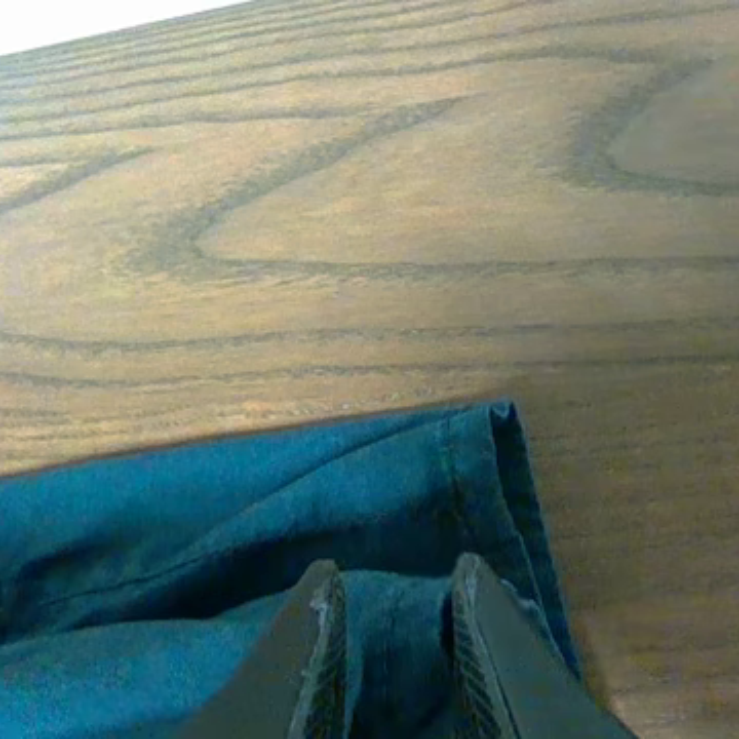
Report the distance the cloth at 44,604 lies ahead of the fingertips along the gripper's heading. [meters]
0.064 m
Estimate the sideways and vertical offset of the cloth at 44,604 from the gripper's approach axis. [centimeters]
left: 9.5 cm; down: 6.3 cm
